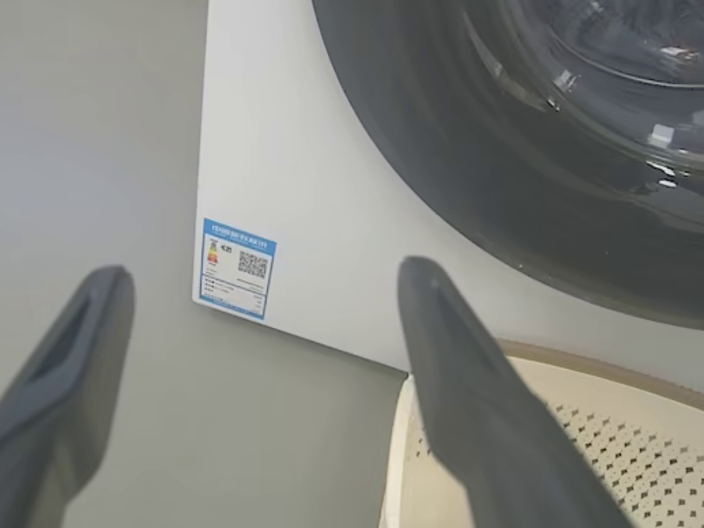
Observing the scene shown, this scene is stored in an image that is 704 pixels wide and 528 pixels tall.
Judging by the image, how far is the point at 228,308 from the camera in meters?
0.641

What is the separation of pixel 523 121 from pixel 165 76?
658 millimetres

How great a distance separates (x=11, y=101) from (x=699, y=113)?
30.99 inches

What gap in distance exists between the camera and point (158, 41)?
0.975 m

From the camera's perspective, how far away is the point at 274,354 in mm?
652

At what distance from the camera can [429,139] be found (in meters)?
0.420

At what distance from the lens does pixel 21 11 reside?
953 mm

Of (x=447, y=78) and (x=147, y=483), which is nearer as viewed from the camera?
(x=447, y=78)

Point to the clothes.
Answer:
[680, 6]

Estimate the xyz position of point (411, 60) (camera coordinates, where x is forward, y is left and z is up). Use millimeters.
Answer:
(392, -37, 121)

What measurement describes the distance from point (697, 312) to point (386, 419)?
0.280m

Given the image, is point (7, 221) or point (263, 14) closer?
point (263, 14)

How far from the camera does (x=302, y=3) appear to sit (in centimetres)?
41.1

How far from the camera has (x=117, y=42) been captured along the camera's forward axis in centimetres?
95.6

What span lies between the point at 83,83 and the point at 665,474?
0.801 m

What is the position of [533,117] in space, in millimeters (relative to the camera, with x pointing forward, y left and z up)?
(411, -111, 90)

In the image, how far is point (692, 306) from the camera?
0.443m

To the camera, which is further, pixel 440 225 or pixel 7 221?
pixel 7 221
